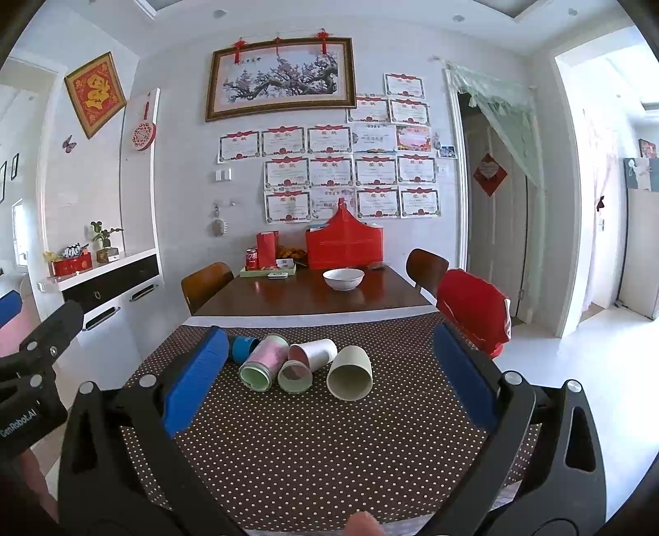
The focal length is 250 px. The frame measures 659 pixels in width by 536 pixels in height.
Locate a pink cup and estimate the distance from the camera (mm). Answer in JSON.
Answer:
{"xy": [264, 362], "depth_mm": 453}

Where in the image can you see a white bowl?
[343, 278]

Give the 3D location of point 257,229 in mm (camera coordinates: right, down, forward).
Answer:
(-470, -161, 1571)

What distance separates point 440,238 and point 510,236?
105.9cm

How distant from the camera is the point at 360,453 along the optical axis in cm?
29.4

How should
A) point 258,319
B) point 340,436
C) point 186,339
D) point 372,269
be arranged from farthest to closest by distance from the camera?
1. point 372,269
2. point 258,319
3. point 186,339
4. point 340,436

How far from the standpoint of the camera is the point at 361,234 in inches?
54.70

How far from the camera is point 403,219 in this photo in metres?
1.603

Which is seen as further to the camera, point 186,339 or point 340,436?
point 186,339

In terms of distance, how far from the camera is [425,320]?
28.46 inches

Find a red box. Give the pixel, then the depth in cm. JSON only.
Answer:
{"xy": [345, 244], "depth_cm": 139.4}

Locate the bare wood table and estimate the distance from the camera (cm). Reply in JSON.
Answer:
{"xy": [288, 300], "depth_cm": 96.9}

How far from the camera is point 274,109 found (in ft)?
4.648

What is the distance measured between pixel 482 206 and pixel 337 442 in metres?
2.647

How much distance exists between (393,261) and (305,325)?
1045 millimetres

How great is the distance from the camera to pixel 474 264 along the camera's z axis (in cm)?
251.4

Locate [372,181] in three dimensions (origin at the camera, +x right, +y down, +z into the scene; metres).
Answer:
(0.263, -0.464, 1.549)

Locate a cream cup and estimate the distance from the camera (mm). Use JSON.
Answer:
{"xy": [349, 372], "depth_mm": 470}

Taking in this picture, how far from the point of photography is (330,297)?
0.980m

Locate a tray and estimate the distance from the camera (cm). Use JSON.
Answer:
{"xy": [266, 272], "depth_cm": 131.4}

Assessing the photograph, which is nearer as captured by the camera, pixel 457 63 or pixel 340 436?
pixel 340 436

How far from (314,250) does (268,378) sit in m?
0.999

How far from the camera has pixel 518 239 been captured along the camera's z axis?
1932mm
